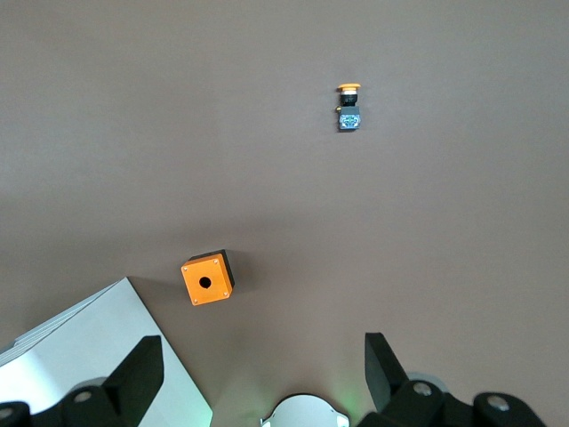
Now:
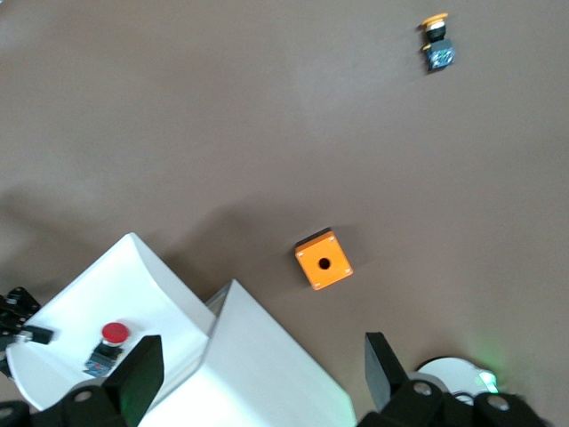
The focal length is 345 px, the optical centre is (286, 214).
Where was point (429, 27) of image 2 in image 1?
[344, 92]
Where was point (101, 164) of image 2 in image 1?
[23, 141]
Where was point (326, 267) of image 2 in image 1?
[206, 286]
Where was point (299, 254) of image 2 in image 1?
[184, 268]
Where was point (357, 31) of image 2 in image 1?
[282, 79]
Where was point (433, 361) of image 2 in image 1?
[295, 396]
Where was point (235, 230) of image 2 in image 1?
[136, 232]
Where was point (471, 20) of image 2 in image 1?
[384, 95]
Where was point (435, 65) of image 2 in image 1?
[342, 126]
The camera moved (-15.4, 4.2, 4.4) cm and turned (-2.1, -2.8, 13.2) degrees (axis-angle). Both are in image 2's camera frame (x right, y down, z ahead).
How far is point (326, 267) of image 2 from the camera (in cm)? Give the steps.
Match in image 1: (206, 286)
Lens distortion: small
Corrected for the turn = (206, 286) rotated by (2.1, 2.8, -13.2) degrees = (241, 287)
Shift in x = 241 - 326 = -85 px
Pixels from centre = 241 - 286 = -45 px
Depth = (focal length · move right - pixels from centre · move ahead) / shift = (345 · (-15.4) - (-45) · 4.4) / (-85) = (-5313 - (-198)) / (-85) = -5115 / (-85) = 60.2 cm
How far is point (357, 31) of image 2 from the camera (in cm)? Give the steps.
Match in image 1: (282, 79)
Lens distortion: small
Corrected for the turn = (282, 79) rotated by (2.1, 2.8, -13.2) degrees = (266, 67)
Shift in x = 266 - 357 = -91 px
Pixels from centre = 266 - 286 = -20 px
Depth = (focal length · move right - pixels from centre · move ahead) / shift = (345 · (-15.4) - (-20) · 4.4) / (-91) = (-5313 - (-88)) / (-91) = -5225 / (-91) = 57.4 cm
